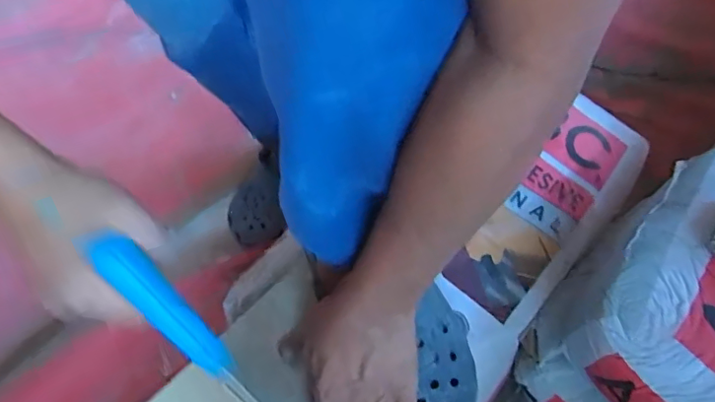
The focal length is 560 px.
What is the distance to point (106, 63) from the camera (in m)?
1.341

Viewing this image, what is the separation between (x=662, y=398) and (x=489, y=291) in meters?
0.201

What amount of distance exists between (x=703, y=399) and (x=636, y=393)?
0.051m

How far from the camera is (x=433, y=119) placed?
0.957 feet

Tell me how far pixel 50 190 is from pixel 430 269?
24.5 centimetres

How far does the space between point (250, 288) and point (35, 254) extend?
250mm

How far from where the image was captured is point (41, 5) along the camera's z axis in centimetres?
133.0

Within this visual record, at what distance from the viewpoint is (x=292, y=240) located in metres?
0.642

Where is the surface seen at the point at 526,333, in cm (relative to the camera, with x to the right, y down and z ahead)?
(18.1, 14.2, 58.3)

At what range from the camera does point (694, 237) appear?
49.8 centimetres

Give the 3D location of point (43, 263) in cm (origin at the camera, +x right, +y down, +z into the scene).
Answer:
(-19.6, 4.0, 37.7)

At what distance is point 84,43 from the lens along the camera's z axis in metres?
1.333

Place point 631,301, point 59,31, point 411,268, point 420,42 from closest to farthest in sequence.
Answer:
1. point 420,42
2. point 411,268
3. point 631,301
4. point 59,31

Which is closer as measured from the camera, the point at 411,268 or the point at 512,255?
the point at 411,268

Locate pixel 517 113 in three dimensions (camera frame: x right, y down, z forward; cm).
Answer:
(7.6, -4.1, 25.7)

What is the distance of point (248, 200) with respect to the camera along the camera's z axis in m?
1.032

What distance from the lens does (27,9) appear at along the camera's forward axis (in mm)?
1320

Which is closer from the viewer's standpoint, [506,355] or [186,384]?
[186,384]

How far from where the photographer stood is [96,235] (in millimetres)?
372

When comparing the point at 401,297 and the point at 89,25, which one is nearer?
the point at 401,297

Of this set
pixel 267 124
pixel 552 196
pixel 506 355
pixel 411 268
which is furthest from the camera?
pixel 267 124

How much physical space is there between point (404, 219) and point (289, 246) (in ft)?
1.015

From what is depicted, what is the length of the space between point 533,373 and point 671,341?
150 mm
